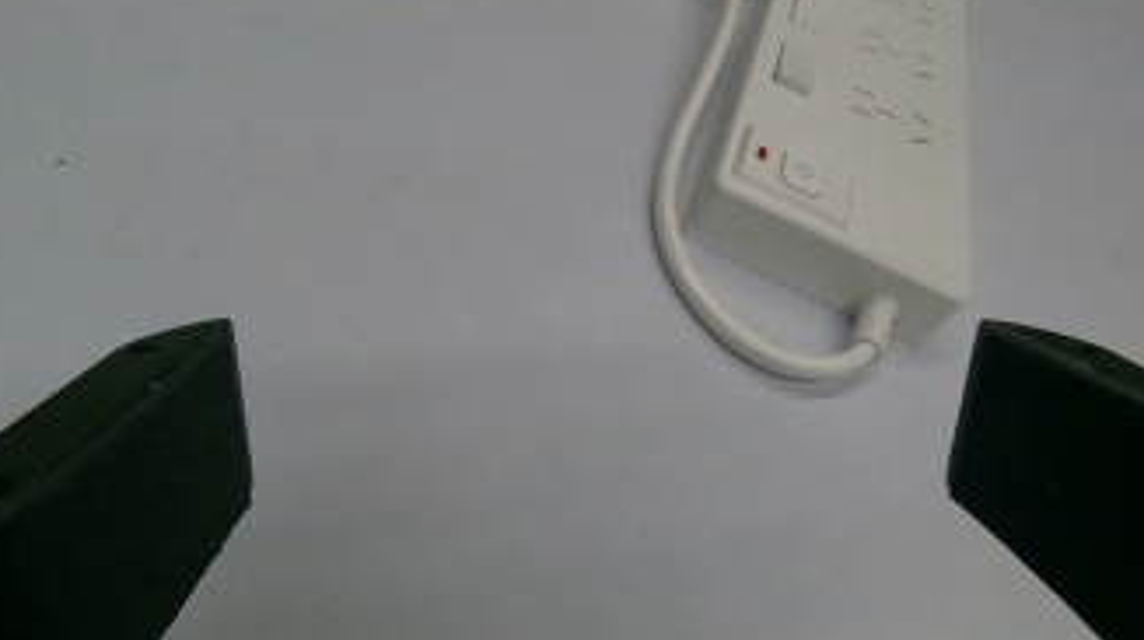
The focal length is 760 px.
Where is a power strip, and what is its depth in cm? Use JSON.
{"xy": [830, 201], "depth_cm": 23.0}
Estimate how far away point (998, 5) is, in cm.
40.8
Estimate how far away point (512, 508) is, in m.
0.174
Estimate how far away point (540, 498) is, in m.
0.177
